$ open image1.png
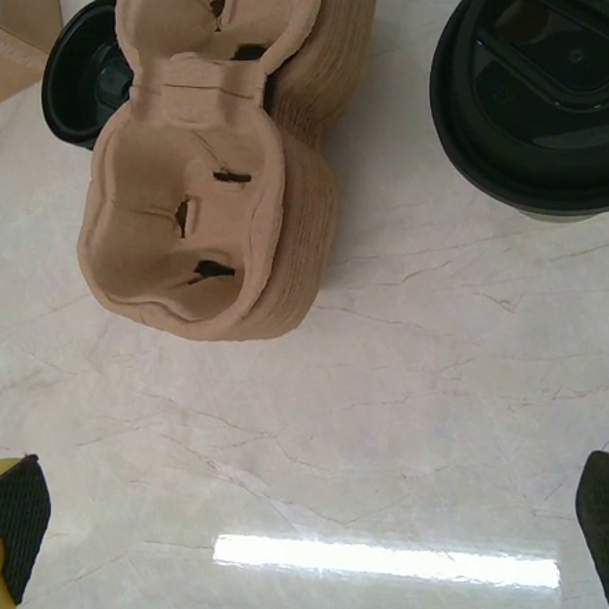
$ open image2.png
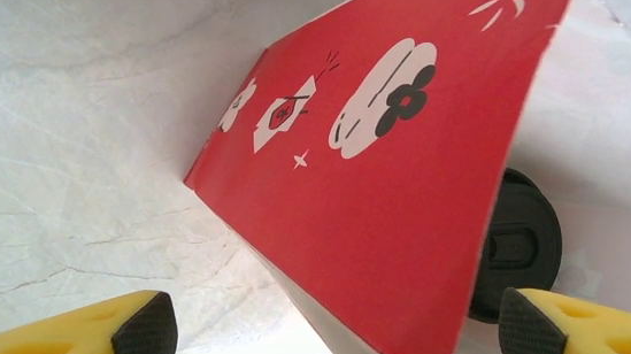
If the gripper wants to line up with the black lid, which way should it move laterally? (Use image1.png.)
Left.

